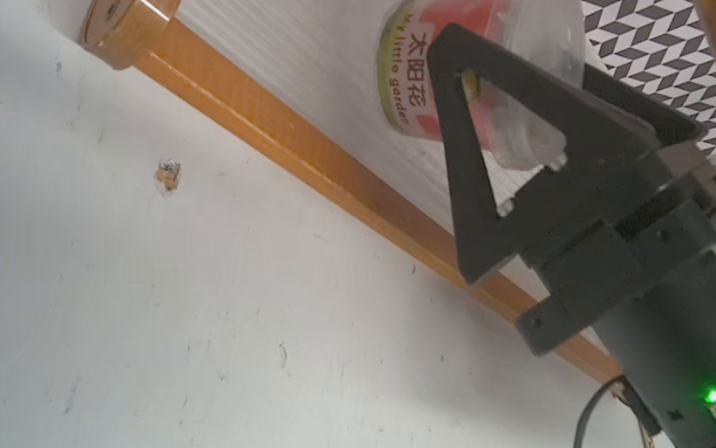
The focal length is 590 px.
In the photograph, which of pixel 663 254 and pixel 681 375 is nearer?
pixel 663 254

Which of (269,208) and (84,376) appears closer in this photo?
(84,376)

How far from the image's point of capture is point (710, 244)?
0.533 ft

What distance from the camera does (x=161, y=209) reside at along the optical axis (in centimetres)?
19.9

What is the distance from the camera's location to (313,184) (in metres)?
0.241

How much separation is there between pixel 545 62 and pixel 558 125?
50 mm

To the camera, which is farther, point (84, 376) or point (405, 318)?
point (405, 318)

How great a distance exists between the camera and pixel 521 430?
1.227ft

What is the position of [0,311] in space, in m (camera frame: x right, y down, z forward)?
(-0.095, 0.022, 0.155)

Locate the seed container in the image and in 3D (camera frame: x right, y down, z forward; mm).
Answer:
(469, 12), at (42, -74, 218)

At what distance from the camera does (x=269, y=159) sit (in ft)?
0.799

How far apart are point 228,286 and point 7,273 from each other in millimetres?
76

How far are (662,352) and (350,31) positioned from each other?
0.199 metres

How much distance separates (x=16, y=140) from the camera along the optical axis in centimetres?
16.6

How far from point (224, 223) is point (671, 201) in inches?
5.88

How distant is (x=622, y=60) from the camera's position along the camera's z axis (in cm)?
69.4

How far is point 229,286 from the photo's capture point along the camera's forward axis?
0.709 ft

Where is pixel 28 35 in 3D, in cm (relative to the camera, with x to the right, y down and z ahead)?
(-9.9, -5.3, 17.3)
